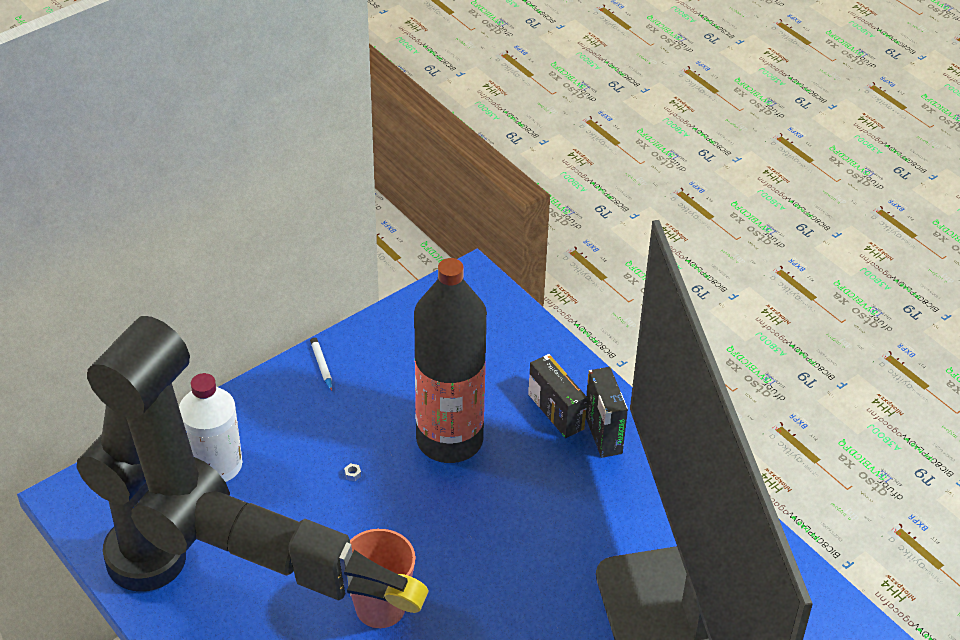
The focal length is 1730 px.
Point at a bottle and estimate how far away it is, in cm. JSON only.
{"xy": [450, 367], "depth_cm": 209.1}
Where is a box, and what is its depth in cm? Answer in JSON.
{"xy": [606, 412], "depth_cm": 216.9}
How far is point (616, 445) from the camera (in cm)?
222.1
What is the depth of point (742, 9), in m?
4.278
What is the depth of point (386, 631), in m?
2.046
